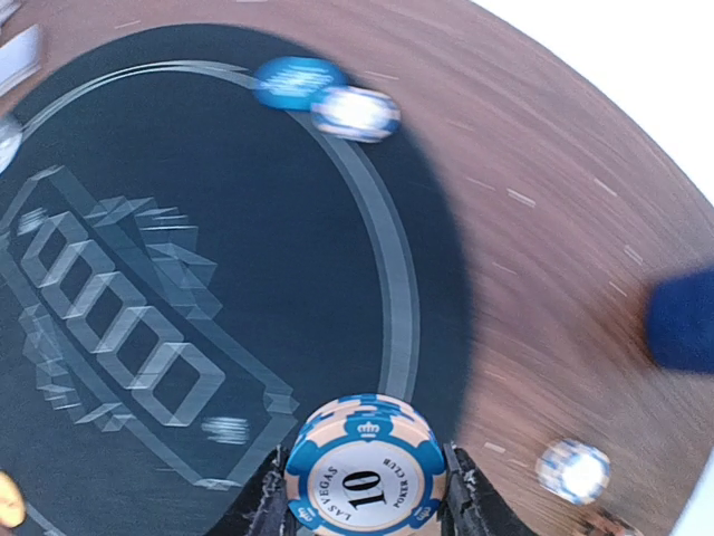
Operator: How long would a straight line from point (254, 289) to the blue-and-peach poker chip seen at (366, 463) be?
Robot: 161 mm
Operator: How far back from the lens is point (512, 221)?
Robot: 246 mm
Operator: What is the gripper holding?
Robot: A stack of poker chips
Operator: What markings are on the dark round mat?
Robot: It has a pale curved line near its edge and a row of light outlined rectangles with fan-like shapes around them.
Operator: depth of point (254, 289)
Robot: 223 mm
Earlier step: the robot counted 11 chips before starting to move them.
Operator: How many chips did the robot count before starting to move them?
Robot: 11 chips
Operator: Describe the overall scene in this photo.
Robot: A gripper is at the bottom of the view above a wooden surface with a dark round mat printed with card-table markings. Several small round chips are scattered around, and a dark blue object is at the right edge. Much of the background is blurred by motion.
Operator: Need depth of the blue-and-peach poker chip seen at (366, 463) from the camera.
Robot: 79 mm
